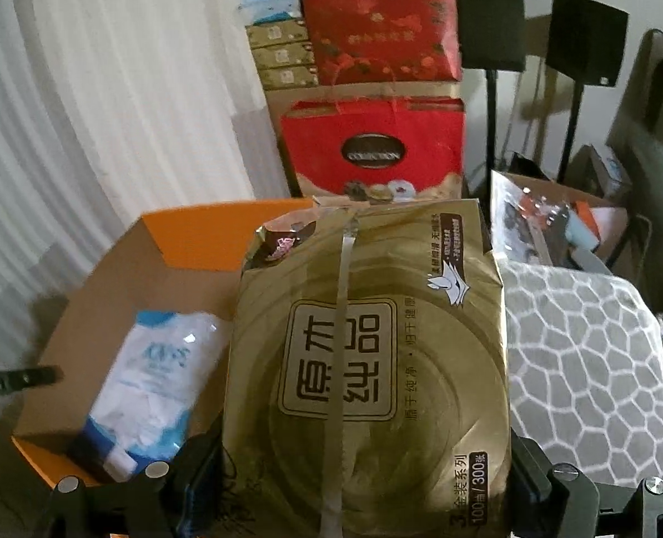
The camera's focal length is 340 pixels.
The distance from the camera to the surface at (267, 313) is 9.8 centimeters.
The surface at (178, 61) has a depth from the camera of 39.6 centimeters.
In camera coordinates, the surface at (387, 245) has a depth of 10.2 centimeters.
Between the surface at (325, 483) and the surface at (387, 245), the distance is 6.9 centimeters.
Of the pair the surface at (325, 483) and the surface at (302, 102), the one farther out is the surface at (302, 102).
Between the surface at (559, 475) and the surface at (93, 477), the nearer to the camera turns out to be the surface at (559, 475).
